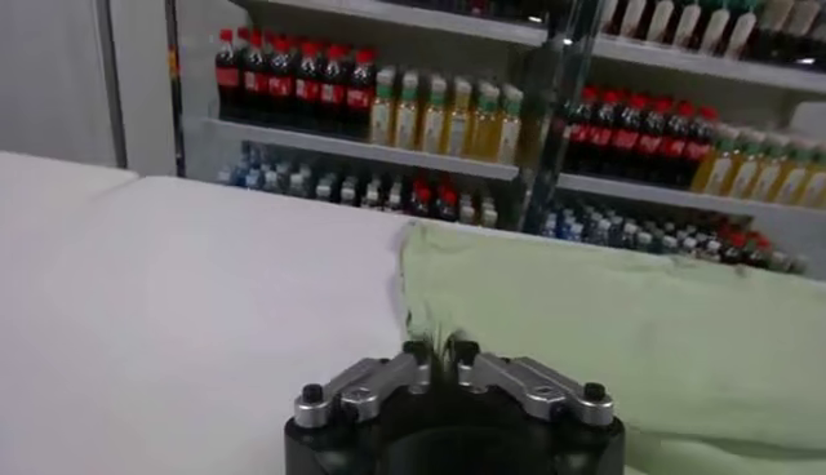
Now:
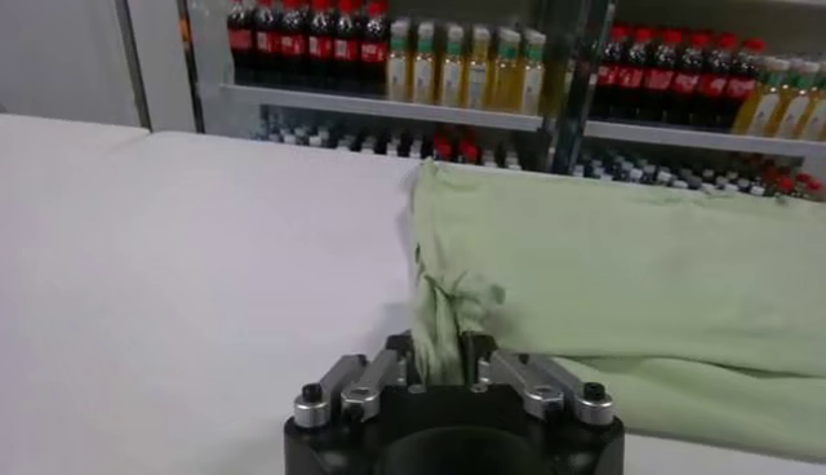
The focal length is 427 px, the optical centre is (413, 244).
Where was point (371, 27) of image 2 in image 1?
[357, 74]
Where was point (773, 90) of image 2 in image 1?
[726, 155]
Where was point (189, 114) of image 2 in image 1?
[170, 147]
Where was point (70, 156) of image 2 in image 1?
[54, 198]
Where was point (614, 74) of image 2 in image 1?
[585, 132]
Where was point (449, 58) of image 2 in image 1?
[432, 108]
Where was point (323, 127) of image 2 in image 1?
[304, 164]
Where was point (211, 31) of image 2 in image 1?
[199, 66]
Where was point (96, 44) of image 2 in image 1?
[76, 68]
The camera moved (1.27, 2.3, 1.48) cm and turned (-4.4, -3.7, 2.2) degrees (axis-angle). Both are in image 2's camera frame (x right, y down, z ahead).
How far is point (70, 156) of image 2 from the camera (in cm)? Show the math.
Match in image 1: (54, 198)
Lens distortion: small
Without the rotation = (54, 198) rotated by (4.4, 3.7, -2.2) degrees = (94, 180)
Parallax in x = 94 - 70 = 24 px
Pixels from centre = 94 - 413 = -319 px
Depth = (focal length * move right - pixels from centre * move ahead) / parallax = (427 * 1.27 - (-319) * 1.48) / 24 = (542.29 - (-472.12)) / 24 = 1014.41 / 24 = 42.3 cm
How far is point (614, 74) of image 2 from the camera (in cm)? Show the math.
Match in image 1: (585, 132)
Lens distortion: small
Without the rotation = (585, 132) rotated by (4.4, 3.7, -2.2) degrees = (617, 85)
Parallax in y = 85 - 74 = 11 px
Pixels from centre = 85 - 244 = -159 px
Depth = (focal length * move down - pixels from centre * move ahead) / parallax = (427 * 2.3 - (-159) * 1.48) / 11 = (982.1 - (-235.32)) / 11 = 1217.42 / 11 = 110.7 cm
